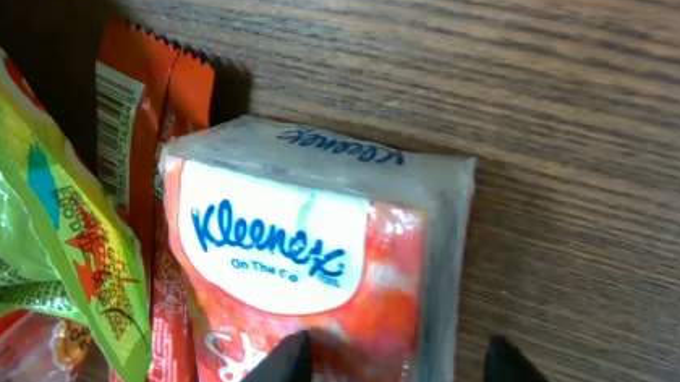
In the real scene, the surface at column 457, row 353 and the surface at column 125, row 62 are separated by 9.9 centimetres, point to point.
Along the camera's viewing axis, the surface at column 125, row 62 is 12.1 centimetres out.
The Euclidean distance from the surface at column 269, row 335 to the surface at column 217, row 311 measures 1.2 centimetres.
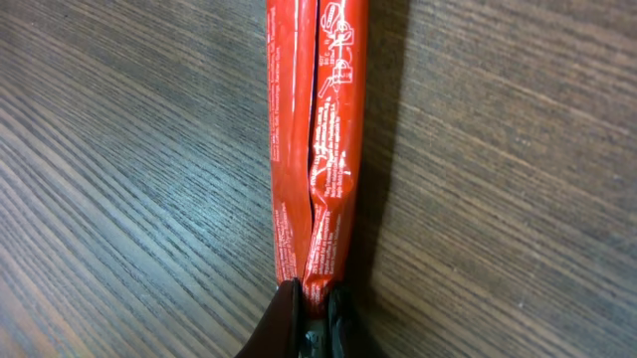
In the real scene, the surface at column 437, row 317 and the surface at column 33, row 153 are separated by 19.1 centimetres, point to point.
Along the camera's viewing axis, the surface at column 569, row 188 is 7.4 centimetres out.
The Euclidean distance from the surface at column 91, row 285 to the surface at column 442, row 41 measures 17.6 centimetres.
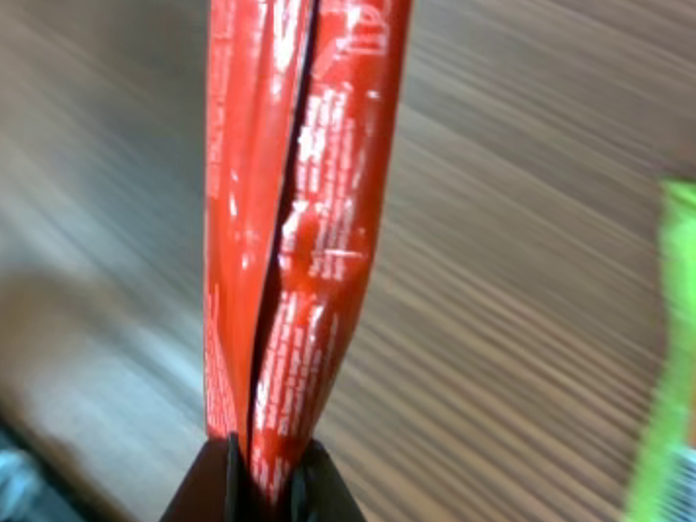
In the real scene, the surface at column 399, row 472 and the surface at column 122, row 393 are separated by 15.7 centimetres, point to point.
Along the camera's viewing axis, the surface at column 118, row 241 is 34.1 centimetres out.
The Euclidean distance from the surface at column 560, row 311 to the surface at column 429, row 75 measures 11.5 centimetres.
